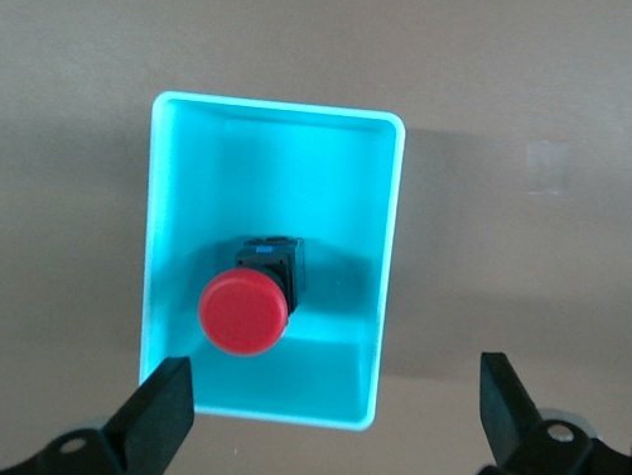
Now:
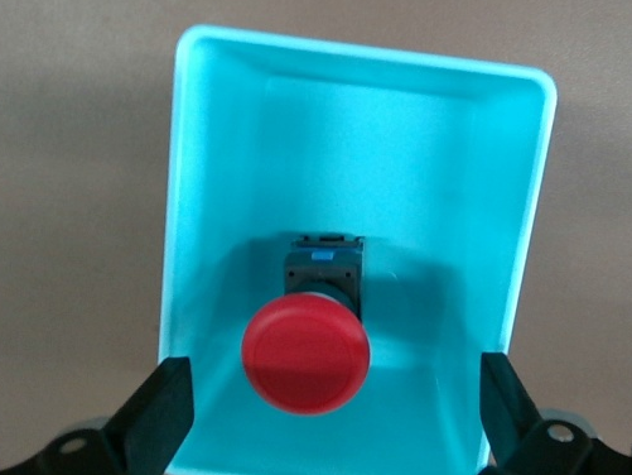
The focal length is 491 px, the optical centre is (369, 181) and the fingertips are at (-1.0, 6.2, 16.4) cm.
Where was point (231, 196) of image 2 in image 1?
[198, 208]
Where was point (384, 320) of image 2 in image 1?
[321, 301]
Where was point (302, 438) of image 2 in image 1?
[249, 385]
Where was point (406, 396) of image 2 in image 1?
[334, 355]
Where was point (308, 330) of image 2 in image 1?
[241, 293]
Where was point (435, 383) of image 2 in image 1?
[356, 346]
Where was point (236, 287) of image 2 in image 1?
[204, 278]
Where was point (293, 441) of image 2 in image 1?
[242, 386]
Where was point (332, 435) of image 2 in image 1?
[272, 382]
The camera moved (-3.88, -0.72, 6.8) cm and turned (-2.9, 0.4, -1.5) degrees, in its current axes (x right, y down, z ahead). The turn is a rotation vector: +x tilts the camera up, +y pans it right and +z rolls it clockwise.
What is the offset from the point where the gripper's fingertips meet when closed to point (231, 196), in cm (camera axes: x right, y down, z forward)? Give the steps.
Match in image 1: (198, 208)
Lens distortion: small
Without the rotation = (198, 208) rotated by (2.9, -0.4, 1.5) degrees = (194, 179)
Disparity in x = 194 - 231 = -37 px
Pixels from centre = 194 - 369 = -175 px
Depth = (focal length * move right - pixels from centre * move ahead) / disparity = (491 * (-3.88) - (-175) * 6.8) / (-37) = (-1905.08 - (-1190)) / (-37) = -715.08 / (-37) = 19.3 cm
Right of the camera = (x - centre x) * depth / focal length = (231 - 369) * 19.3 / 491 = -5.4 cm
Down from the camera = (y - centre y) * depth / focal length = (196 - 181) * 19.3 / 491 = 0.6 cm
Offset = (right, down, depth) - fingertips = (-5.4, 0.6, 19.3) - (-1.0, 6.2, 16.4) = (-4.4, -5.6, 2.9) cm
Is that point where the fingertips would close? no
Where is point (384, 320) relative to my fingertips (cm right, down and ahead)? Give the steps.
Match in image 1: (321, 301)
Lens distortion: small
Without the rotation = (321, 301) rotated by (2.9, -0.4, 1.5) degrees = (315, 274)
Disparity in x = 315 - 384 = -69 px
Pixels from centre = 315 - 369 = -54 px
Depth = (focal length * move right - pixels from centre * move ahead) / disparity = (491 * (-3.88) - (-54) * 6.8) / (-69) = (-1905.08 - (-367.2)) / (-69) = -1537.88 / (-69) = 22.3 cm
Right of the camera = (x - centre x) * depth / focal length = (384 - 369) * 22.3 / 491 = 0.7 cm
Down from the camera = (y - centre y) * depth / focal length = (320 - 181) * 22.3 / 491 = 6.3 cm
Offset = (right, down, depth) - fingertips = (0.7, 6.3, 22.3) - (-1.0, 6.2, 16.4) = (1.7, 0.1, 5.9) cm
Is that point where the fingertips would close? no
